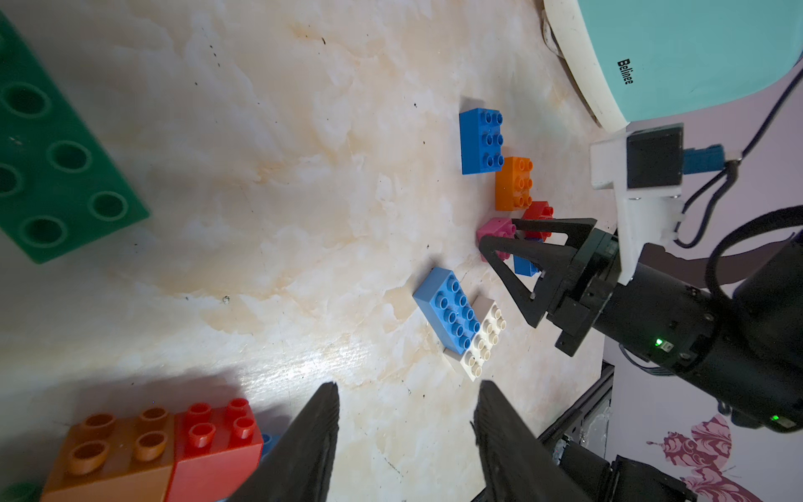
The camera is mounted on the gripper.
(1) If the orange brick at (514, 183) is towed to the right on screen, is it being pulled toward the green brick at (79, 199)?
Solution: No
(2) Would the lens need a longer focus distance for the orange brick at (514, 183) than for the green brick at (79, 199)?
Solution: Yes
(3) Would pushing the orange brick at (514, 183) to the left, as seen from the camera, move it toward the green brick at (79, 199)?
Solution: Yes
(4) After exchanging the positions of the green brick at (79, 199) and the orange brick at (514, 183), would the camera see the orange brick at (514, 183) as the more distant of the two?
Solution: No
